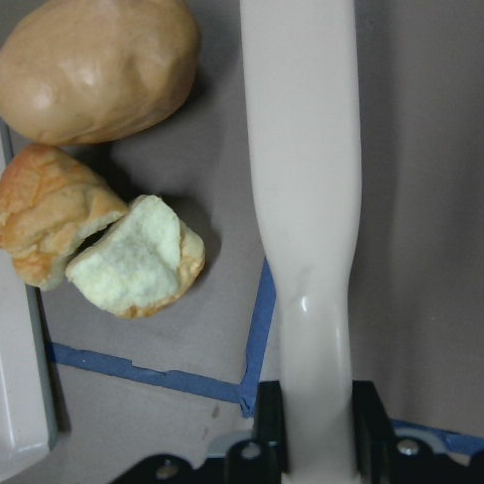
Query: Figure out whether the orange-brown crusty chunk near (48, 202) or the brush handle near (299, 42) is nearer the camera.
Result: brush handle
